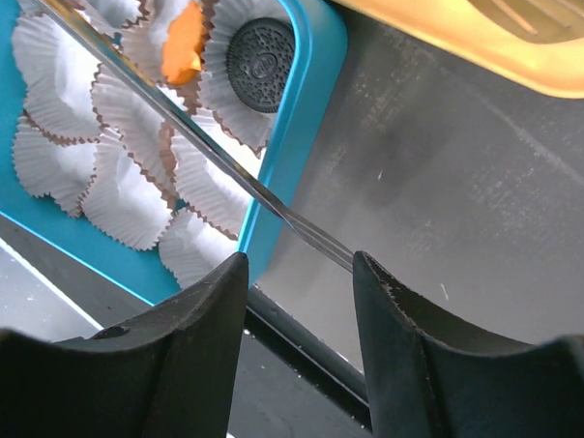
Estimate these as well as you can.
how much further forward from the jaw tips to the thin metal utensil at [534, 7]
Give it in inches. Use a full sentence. The gripper's remaining advance to be level with the thin metal utensil at [534, 7] is 3.1 in.
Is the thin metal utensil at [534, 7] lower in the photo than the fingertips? No.
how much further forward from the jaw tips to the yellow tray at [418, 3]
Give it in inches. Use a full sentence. The gripper's remaining advance to be level with the yellow tray at [418, 3] is 3.7 in.
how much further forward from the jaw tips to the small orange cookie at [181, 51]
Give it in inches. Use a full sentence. The gripper's remaining advance to be level with the small orange cookie at [181, 51] is 4.0 in.
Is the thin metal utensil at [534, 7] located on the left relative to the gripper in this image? No
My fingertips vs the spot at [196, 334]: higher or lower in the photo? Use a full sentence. The fingertips are higher in the photo.
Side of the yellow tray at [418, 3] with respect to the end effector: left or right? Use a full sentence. To reach the yellow tray at [418, 3], the hand has to go right.
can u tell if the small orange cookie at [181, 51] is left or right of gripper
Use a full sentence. The lateral correction needed for the small orange cookie at [181, 51] is to the left.
